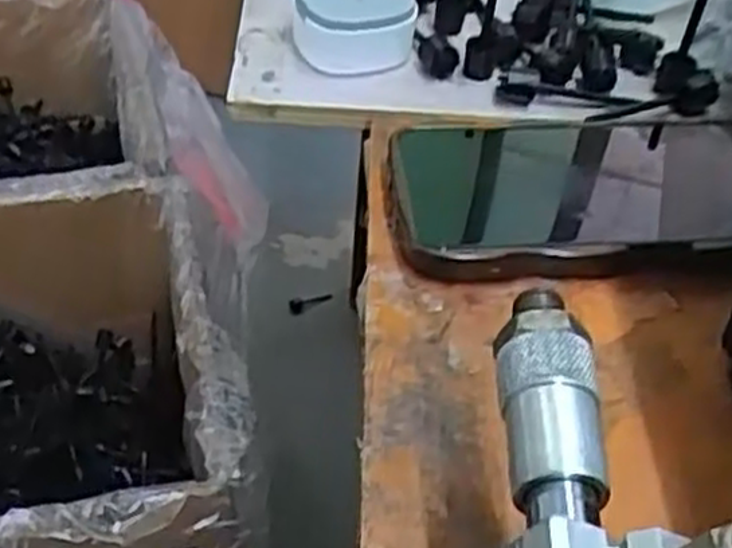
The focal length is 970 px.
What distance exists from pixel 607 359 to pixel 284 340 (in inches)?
39.25

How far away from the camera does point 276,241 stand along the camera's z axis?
4.628 feet

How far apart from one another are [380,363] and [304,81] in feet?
0.548

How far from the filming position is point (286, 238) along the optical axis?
4.614 ft

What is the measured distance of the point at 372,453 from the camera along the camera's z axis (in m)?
0.301

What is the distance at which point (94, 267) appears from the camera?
0.810m

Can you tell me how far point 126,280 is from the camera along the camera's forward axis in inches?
32.59

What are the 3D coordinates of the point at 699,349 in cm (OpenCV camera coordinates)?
(11.1, 2.6, 33.6)

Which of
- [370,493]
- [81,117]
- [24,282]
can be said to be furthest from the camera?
[81,117]

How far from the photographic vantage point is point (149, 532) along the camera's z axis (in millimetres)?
575

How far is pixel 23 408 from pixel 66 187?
198 millimetres

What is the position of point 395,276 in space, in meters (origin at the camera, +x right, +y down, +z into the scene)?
(0.010, 0.001, 0.357)

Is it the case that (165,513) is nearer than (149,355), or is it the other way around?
(165,513)

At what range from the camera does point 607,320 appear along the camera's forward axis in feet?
1.132

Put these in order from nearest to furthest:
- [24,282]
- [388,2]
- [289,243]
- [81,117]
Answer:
[388,2] → [24,282] → [81,117] → [289,243]

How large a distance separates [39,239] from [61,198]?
44 mm

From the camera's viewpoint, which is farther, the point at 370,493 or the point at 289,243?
the point at 289,243

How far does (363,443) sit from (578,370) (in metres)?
0.088

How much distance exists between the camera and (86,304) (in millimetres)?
831

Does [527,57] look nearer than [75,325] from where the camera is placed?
Yes

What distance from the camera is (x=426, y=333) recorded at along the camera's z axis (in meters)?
0.339

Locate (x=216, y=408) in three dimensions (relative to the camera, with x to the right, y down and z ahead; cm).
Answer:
(-9.8, 8.9, 62.8)

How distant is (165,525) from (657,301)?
349 millimetres
